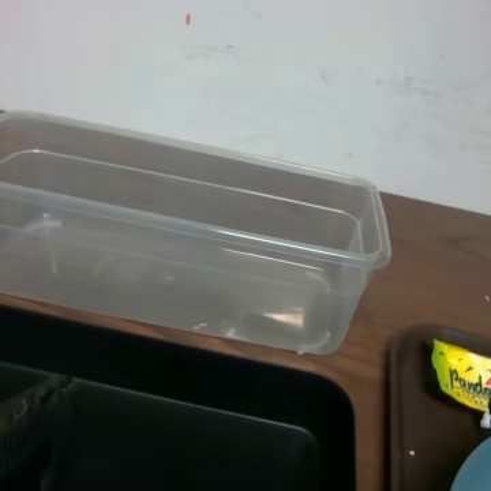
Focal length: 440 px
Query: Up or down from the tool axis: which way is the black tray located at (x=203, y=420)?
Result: Shift down.
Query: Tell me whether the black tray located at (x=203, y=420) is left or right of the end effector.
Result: Easy: left.
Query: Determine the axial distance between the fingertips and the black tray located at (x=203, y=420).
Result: Around 12.3 centimetres forward.
